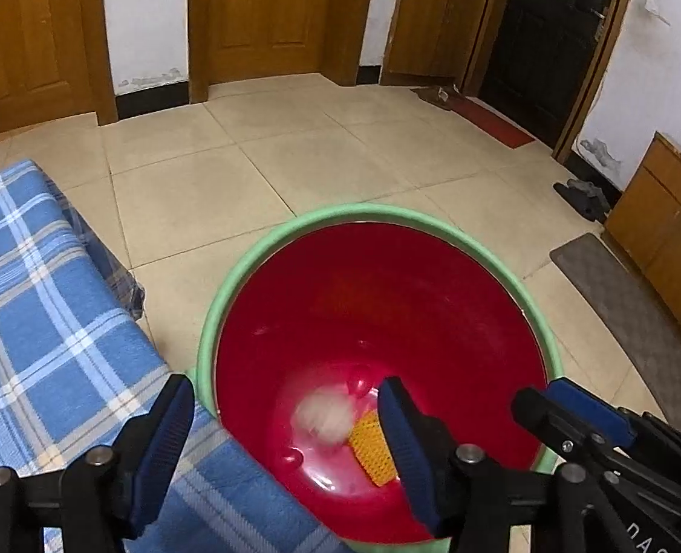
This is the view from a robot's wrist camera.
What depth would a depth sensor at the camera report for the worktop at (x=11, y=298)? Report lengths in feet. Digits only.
0.5
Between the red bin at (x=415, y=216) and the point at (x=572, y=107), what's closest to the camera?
red bin at (x=415, y=216)
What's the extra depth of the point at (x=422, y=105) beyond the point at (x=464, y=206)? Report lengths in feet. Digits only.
2.2
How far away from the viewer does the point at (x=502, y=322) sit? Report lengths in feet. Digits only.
0.9
